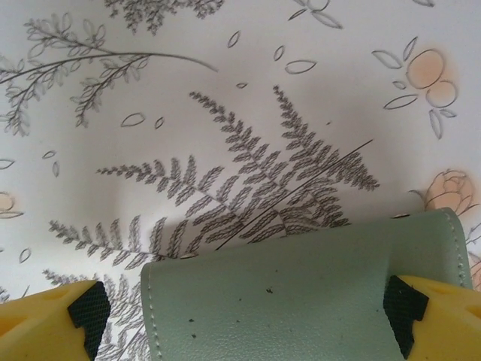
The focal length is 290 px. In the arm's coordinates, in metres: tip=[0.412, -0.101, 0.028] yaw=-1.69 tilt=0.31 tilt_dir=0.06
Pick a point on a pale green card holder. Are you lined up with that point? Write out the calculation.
Pale green card holder: pixel (297, 297)
Where the gripper would land: (246, 290)
Offset right in the picture ≈ 0.016 m
Offset up in the picture ≈ -0.002 m
Picture right, in the arm's axes = (cos(yaw), sin(yaw)) = (cos(-1.69), sin(-1.69)) = (-0.119, -0.993)
Picture up, in the arm's axes = (-sin(yaw), cos(yaw)) = (0.993, -0.119)
Move = offset right · picture right + offset up · picture up = 0.016 · (-0.119, -0.993) + (-0.002) · (0.993, -0.119) = (-0.004, -0.016) m
New position = tip + move = (0.412, -0.101) + (-0.004, -0.016) = (0.408, -0.117) m
Length of the move = √((-0.004)² + (-0.016)²) = 0.016 m
Lined up (within 0.02 m)? 0.016 < 0.02, so yes
